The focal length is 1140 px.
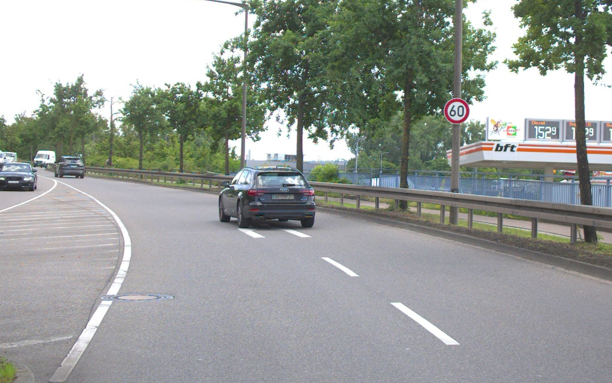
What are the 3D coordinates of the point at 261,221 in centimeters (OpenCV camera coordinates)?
(-101, 69, 2597)

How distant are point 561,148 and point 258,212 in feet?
90.3

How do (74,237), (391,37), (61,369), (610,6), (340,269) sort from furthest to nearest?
(391,37) > (74,237) > (610,6) > (340,269) > (61,369)

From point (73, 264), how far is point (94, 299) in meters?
4.65

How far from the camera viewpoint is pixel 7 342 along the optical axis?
1068 centimetres

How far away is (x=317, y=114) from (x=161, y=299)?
108 ft

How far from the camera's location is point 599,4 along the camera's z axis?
17514 millimetres

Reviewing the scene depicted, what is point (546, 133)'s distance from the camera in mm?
50975

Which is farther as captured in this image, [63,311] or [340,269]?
[340,269]

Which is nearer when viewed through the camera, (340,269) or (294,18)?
(340,269)

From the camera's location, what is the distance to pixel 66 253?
20.5m

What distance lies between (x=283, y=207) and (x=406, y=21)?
25.9 ft

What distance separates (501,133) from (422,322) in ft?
131

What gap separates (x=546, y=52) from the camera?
2078cm

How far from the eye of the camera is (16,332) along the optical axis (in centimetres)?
1122

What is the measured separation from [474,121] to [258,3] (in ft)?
64.8

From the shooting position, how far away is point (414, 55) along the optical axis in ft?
97.0

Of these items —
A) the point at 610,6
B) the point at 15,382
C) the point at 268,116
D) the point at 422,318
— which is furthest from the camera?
the point at 268,116

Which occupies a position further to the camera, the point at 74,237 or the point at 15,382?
the point at 74,237

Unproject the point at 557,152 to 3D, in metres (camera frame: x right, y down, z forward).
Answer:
(11.07, -1.73, 50.50)

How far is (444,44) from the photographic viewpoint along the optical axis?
3064 cm

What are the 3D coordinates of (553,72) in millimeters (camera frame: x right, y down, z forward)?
(4508, -2162, 20906)

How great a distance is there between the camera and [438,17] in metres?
29.7
